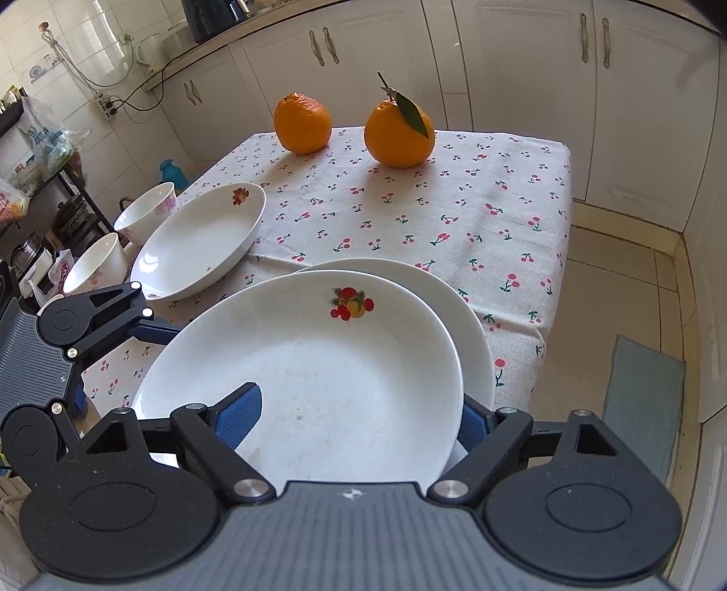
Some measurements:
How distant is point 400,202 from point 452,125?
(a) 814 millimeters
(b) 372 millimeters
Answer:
a
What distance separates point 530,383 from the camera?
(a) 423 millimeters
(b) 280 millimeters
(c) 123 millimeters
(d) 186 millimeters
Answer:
d
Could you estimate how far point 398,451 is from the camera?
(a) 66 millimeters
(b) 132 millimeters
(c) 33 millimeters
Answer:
b
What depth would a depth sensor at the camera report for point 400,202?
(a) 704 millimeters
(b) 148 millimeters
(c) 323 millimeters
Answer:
c
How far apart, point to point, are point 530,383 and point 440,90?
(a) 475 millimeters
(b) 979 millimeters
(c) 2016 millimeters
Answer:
b
